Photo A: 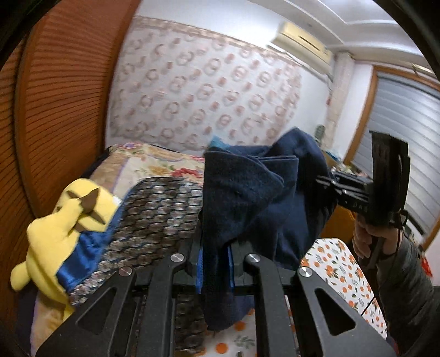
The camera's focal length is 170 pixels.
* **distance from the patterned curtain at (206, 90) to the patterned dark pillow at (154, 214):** 1.72 meters.
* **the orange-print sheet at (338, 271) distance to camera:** 0.34 meters.
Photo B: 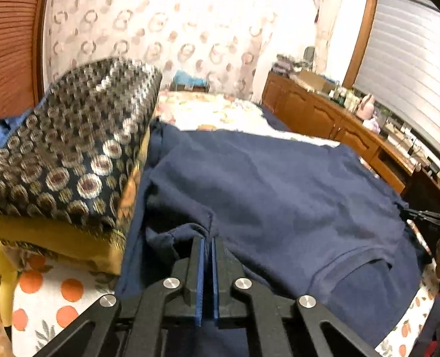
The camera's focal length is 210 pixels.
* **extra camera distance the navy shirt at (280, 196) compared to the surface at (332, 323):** 0.16 meters.
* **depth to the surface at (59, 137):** 0.14 meters.
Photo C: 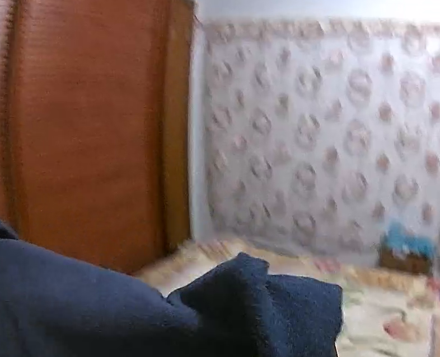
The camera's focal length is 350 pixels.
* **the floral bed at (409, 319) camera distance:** 0.95 meters.
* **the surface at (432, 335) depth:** 0.84 meters.
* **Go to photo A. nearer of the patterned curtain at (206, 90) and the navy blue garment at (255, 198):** The navy blue garment.
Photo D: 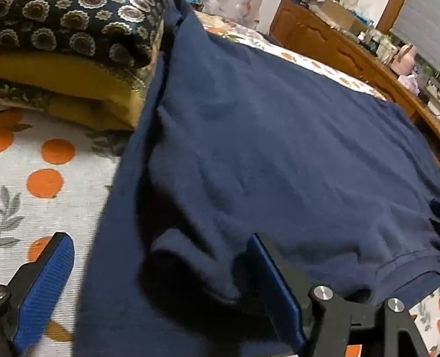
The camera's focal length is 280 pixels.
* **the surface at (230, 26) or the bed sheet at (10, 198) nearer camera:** The bed sheet at (10, 198).
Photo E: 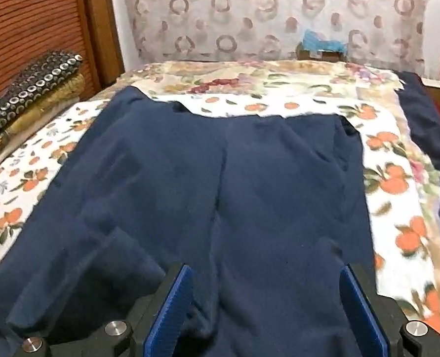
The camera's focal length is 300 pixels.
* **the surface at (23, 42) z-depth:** 0.91 meters.
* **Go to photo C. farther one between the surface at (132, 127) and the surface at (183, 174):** The surface at (183, 174).
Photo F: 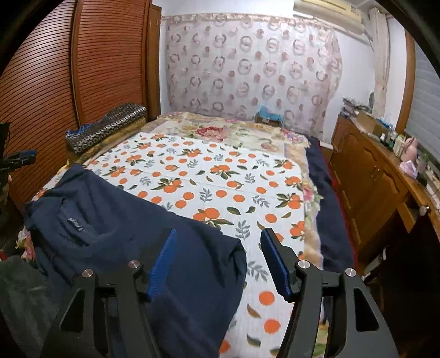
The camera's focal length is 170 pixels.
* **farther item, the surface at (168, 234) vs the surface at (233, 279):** The surface at (233, 279).
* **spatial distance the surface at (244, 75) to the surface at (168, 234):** 2.04 meters.
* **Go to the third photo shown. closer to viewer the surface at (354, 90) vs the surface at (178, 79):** The surface at (354, 90).
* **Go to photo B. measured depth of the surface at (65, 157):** 0.11 meters.
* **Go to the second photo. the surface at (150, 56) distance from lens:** 1.53 meters.
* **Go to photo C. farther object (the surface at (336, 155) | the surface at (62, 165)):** The surface at (336, 155).
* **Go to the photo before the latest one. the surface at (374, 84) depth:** 1.06 meters.
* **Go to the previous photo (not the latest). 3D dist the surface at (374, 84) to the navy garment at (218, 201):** 1.13 meters.
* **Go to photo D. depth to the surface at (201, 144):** 0.15 meters.
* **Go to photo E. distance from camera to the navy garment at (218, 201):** 0.19 meters.
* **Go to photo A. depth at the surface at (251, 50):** 1.40 meters.
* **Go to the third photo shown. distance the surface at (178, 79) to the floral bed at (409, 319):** 1.87 meters.
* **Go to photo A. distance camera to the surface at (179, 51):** 1.32 meters.
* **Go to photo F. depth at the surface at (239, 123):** 1.33 meters.
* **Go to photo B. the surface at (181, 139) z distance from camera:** 0.22 meters.
